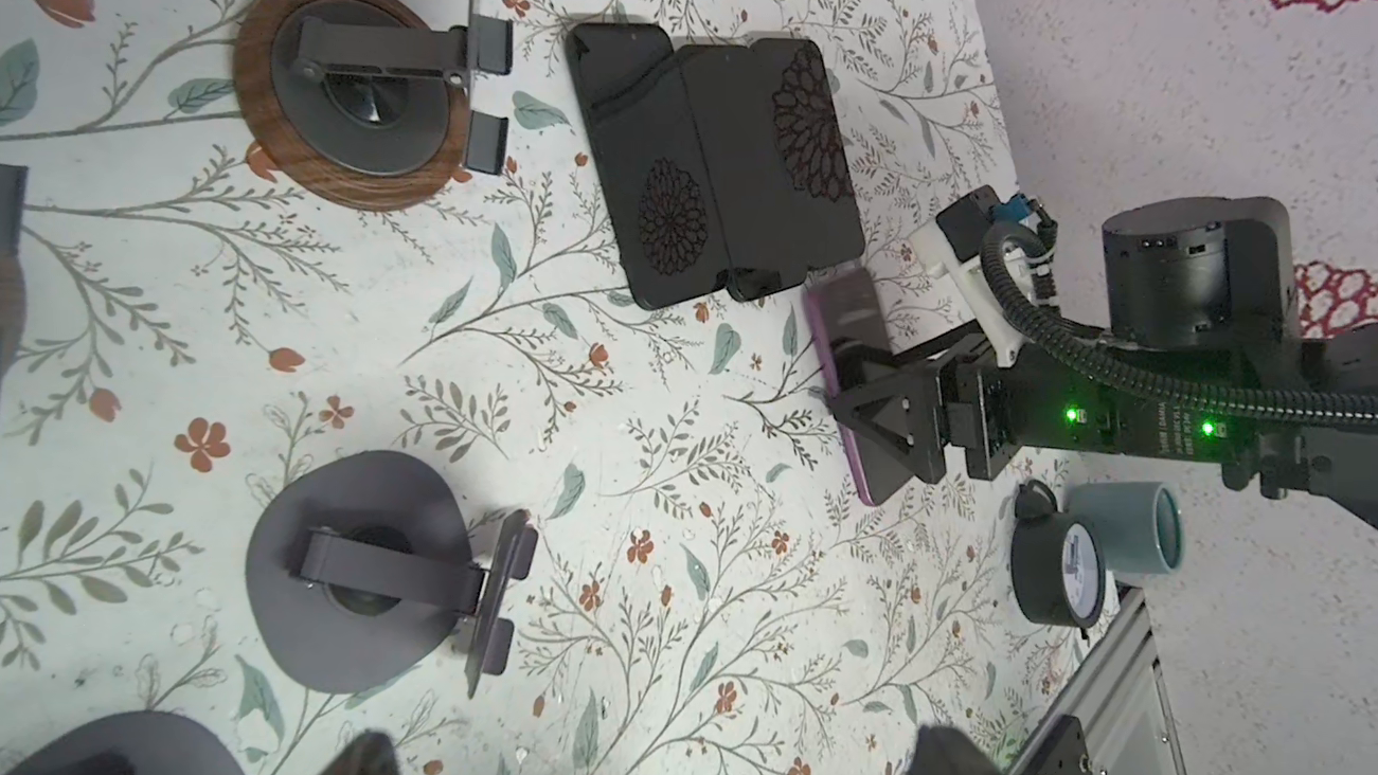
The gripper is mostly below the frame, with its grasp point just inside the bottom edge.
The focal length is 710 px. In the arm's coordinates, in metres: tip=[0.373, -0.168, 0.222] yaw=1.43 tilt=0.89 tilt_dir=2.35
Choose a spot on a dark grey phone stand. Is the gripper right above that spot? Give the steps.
Dark grey phone stand: at (362, 574)
Spot straight below the gripper: (305, 612)
Offset right in the picture ≈ 0.015 m
Offset up in the picture ≈ 0.013 m
Picture right, in the arm's axes = (cos(yaw), sin(yaw)) = (cos(1.43), sin(1.43)) = (0.140, 0.990)
Picture up, in the arm's axes = (-sin(yaw), cos(yaw)) = (-0.990, 0.140)
Move = offset right × picture right + offset up × picture up = 0.015 × (0.140, 0.990) + 0.013 × (-0.990, 0.140) = (-0.011, 0.017) m
Goal = tip + move = (0.373, -0.168) + (-0.011, 0.017) = (0.362, -0.151) m
Distance to move = √((-0.011)² + 0.017²) = 0.02025 m
Lined up (within 0.02 m)? 0.02025 ≥ 0.02, so no
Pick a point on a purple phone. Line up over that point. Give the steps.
Purple phone: at (843, 309)
Spot straight below the gripper: (305, 612)
Offset right in the picture ≈ 0.316 m
Offset up in the picture ≈ 0.160 m
Picture right, in the arm's axes = (cos(yaw), sin(yaw)) = (cos(1.43), sin(1.43)) = (0.140, 0.990)
Picture up, in the arm's axes = (-sin(yaw), cos(yaw)) = (-0.990, 0.140)
Move = offset right × picture right + offset up × picture up = 0.316 × (0.140, 0.990) + 0.160 × (-0.990, 0.140) = (-0.114, 0.335) m
Goal = tip + move = (0.373, -0.168) + (-0.114, 0.335) = (0.259, 0.167) m
Distance to move = √((-0.114)² + 0.335²) = 0.354 m
Lined up already (within 0.02 m)? 0.354 ≥ 0.02, so no
